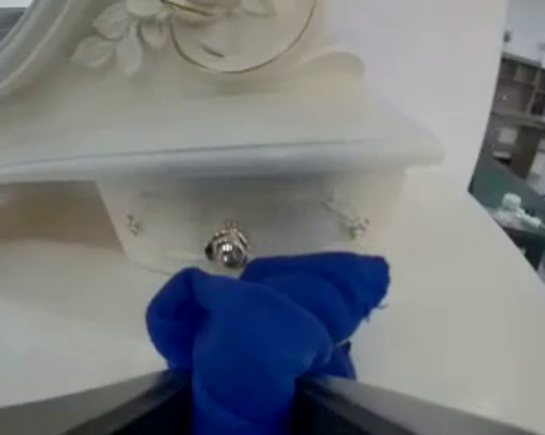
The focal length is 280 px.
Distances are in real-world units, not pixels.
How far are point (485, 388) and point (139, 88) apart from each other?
0.313 m

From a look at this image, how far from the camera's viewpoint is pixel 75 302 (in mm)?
154

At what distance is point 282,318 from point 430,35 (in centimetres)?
26.7

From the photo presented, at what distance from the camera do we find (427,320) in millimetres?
140

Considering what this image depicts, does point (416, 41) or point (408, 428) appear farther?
point (416, 41)

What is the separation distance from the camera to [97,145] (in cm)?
13.1

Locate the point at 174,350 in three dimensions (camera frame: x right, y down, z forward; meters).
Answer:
(-0.037, 0.051, 0.094)

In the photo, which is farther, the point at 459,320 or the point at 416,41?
the point at 416,41

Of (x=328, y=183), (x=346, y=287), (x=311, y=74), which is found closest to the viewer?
(x=346, y=287)

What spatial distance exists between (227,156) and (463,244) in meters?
0.191

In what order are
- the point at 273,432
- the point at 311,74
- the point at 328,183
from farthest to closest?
the point at 311,74 → the point at 328,183 → the point at 273,432

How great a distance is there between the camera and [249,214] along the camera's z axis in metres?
0.134

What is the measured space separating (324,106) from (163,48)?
0.137 metres

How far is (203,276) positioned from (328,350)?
5.4cm

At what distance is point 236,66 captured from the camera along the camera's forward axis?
19.9 cm

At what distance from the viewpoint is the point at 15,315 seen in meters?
0.141

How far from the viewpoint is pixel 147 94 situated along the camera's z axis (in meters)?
0.216

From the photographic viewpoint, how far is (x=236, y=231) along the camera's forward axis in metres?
0.135

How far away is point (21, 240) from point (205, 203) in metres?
0.237

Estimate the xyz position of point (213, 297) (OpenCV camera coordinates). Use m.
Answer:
(-0.021, 0.028, 0.093)

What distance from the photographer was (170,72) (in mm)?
205

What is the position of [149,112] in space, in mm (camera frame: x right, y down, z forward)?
(-107, -95, 223)

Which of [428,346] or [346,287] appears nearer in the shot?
[346,287]
